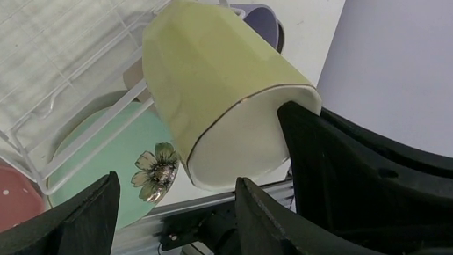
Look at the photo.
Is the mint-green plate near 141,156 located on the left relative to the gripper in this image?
Yes
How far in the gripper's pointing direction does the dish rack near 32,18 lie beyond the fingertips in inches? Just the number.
9.3
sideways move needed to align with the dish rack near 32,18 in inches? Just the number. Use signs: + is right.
-6.3
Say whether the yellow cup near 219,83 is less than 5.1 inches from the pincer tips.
Yes
